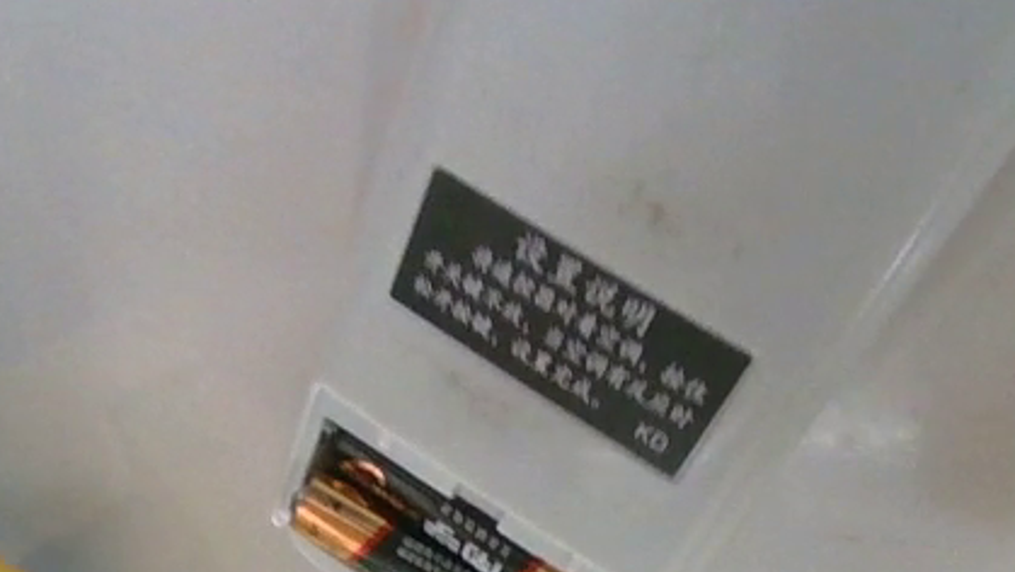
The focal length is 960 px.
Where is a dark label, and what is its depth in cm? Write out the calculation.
Pixel: (551, 316)
Edge pixels: (411, 235), (713, 418)
Size in pixels = sqrt((713 - 411)^2 + (418 - 235)^2) = 353 px
Actual size: about 3.6 cm
Depth = focal length * actual size / size in pixels = 960 * 3.6 / 353 = 9.8 cm
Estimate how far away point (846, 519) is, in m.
0.11
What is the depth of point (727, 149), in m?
0.08
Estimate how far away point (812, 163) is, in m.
0.08
